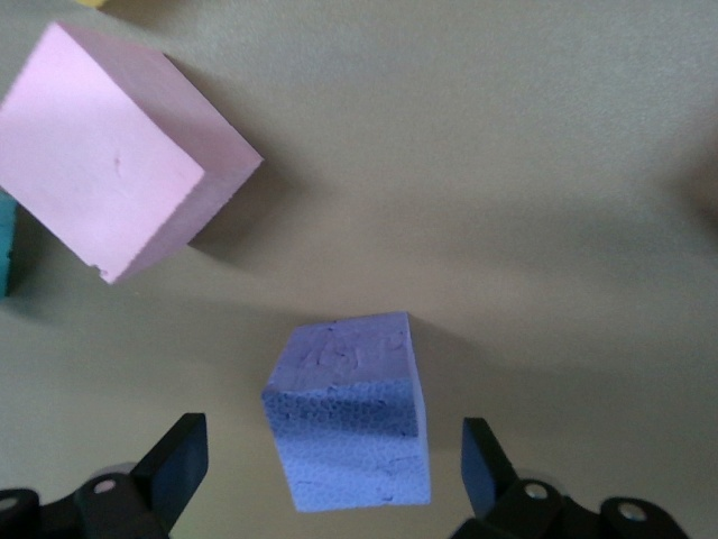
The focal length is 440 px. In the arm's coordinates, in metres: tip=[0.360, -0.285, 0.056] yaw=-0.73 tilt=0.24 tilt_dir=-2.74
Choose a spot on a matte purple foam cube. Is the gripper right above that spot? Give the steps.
Matte purple foam cube: pixel (350, 411)
Going straight down, the gripper lands at: (337, 430)
Error right in the image ≈ 0.005 m
Error up in the image ≈ 0.008 m
Image right, in the arm's axes = (cos(yaw), sin(yaw)) = (cos(-0.73), sin(-0.73)) = (0.745, -0.667)
Image up, in the arm's axes = (-sin(yaw), cos(yaw)) = (0.667, 0.745)
Move = error right × image right + error up × image up = 0.005 × (0.745, -0.667) + 0.008 × (0.667, 0.745) = (0.009, 0.003) m
New position = tip + move = (0.360, -0.285) + (0.009, 0.003) = (0.369, -0.282) m
Length of the move = √(0.009² + 0.003²) = 0.009 m
Lined up (within 0.02 m)? 0.009 < 0.02, so yes
